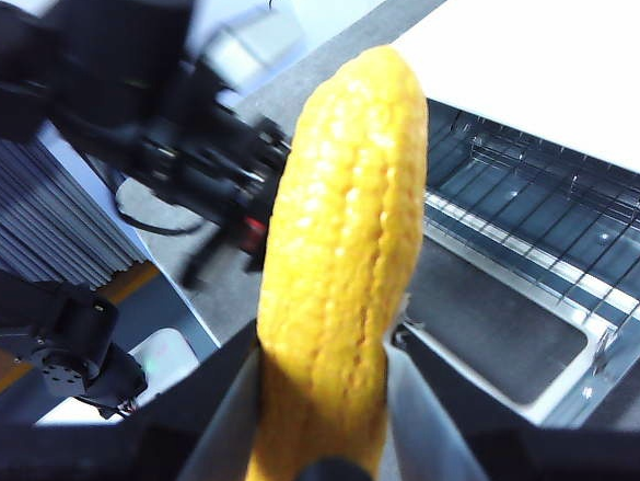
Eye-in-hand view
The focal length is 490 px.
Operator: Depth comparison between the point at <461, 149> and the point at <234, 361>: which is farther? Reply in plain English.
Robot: For the point at <461, 149> versus the point at <234, 361>, the deeper object is the point at <461, 149>.
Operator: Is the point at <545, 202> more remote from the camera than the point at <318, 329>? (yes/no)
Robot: Yes
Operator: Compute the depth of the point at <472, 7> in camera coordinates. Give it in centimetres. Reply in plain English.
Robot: The scene depth at the point at <472, 7> is 47.4 centimeters.
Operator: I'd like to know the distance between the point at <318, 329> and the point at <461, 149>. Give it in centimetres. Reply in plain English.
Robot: The actual distance between the point at <318, 329> and the point at <461, 149> is close to 49.7 centimeters.
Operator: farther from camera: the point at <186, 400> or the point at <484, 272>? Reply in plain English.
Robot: From the camera's viewpoint, the farther of the point at <186, 400> and the point at <484, 272> is the point at <484, 272>.
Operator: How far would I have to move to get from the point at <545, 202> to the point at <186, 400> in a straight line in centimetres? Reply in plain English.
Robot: The actual distance between the point at <545, 202> and the point at <186, 400> is close to 47.6 centimeters.
